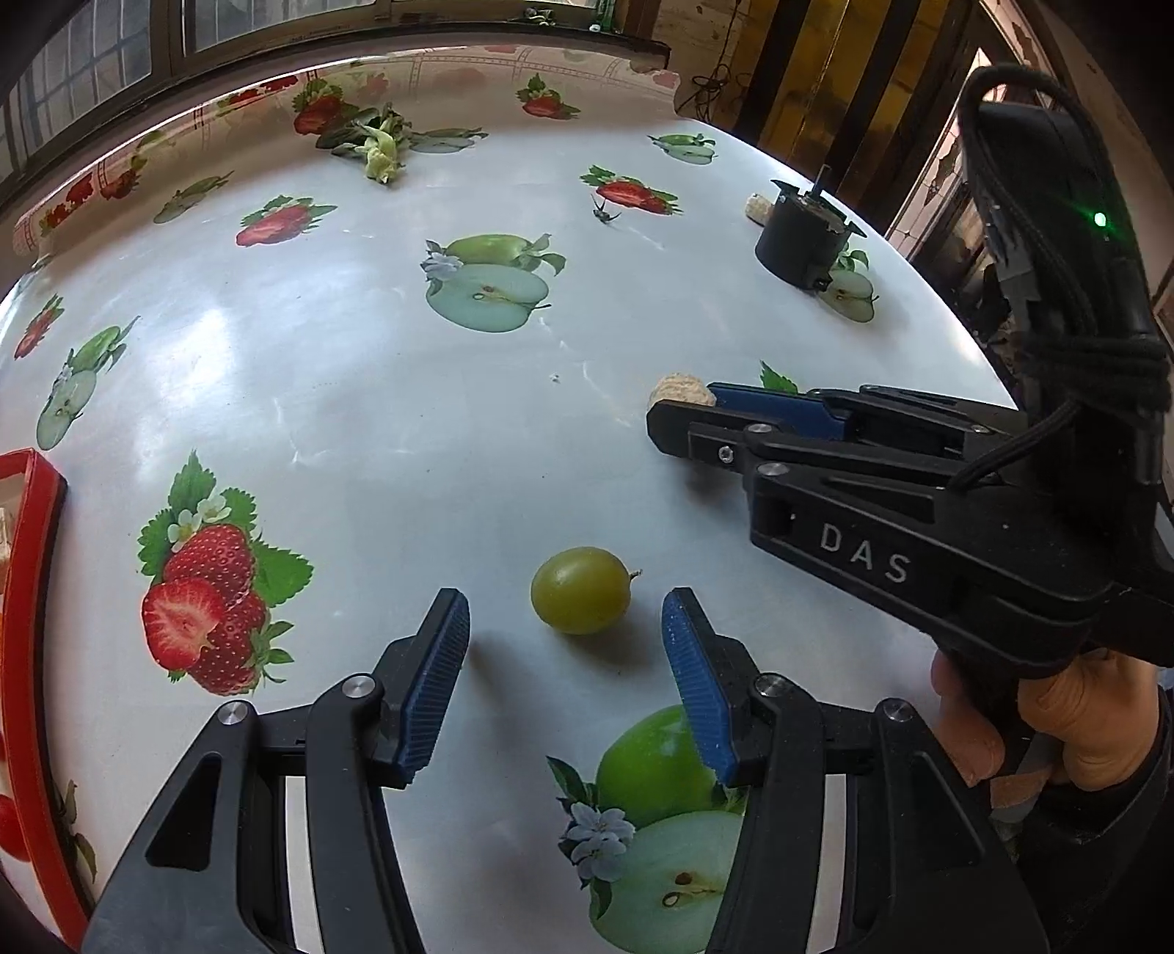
**Determine whether the green fruit seen at (580, 591) is narrower than 0.06 m.**
Yes

**Report the depth value at the green fruit seen at (580, 591). (in m) Just the number.**
0.119

